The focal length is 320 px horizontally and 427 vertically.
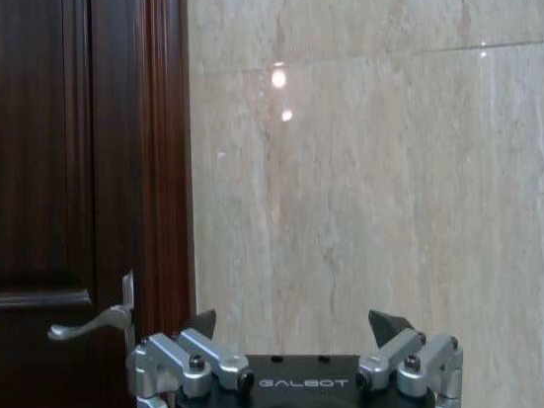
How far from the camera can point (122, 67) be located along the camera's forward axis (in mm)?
480

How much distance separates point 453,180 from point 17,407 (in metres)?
0.64

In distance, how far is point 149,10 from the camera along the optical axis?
36.3 centimetres

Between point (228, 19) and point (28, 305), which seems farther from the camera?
point (28, 305)

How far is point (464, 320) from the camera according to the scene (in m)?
0.33

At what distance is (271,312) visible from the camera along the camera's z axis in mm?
351

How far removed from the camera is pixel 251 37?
1.197 feet

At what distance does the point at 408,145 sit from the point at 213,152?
214mm

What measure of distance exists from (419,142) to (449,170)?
3.9 cm

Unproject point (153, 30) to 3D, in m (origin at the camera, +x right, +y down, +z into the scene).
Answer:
(-0.132, -0.145, 0.361)

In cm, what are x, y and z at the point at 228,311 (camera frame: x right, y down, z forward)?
(-4.8, 9.0, 35.6)

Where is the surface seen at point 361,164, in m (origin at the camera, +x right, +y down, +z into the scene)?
(0.098, -0.032, 0.348)

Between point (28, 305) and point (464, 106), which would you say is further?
point (28, 305)

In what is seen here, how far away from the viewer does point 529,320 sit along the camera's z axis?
12.83 inches

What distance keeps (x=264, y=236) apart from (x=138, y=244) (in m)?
0.14

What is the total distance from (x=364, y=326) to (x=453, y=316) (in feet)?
0.31

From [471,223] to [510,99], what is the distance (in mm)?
107

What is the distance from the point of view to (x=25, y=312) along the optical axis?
18.94 inches

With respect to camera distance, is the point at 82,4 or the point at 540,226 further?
the point at 82,4

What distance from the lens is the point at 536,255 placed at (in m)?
0.33

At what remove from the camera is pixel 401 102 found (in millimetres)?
346
